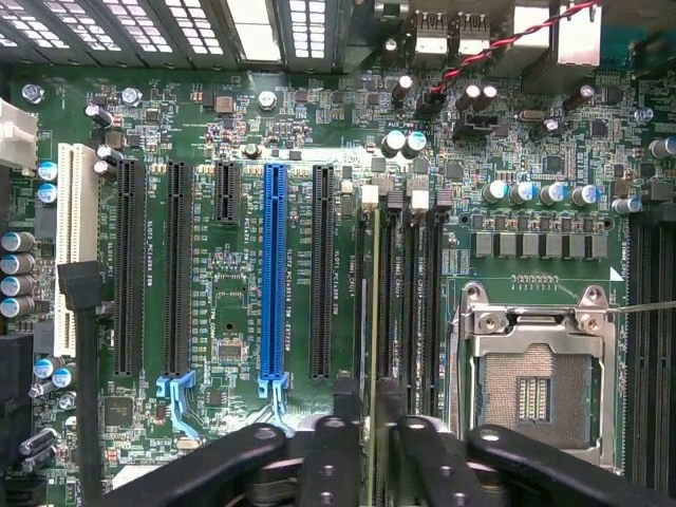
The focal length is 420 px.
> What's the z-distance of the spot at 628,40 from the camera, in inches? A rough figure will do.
7 in
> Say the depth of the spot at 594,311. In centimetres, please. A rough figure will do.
18 cm
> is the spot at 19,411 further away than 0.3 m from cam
No
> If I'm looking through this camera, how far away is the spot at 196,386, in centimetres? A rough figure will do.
18 cm
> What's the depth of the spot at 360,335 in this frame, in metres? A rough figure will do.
0.18 m
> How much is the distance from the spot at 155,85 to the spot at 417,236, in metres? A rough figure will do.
0.13 m
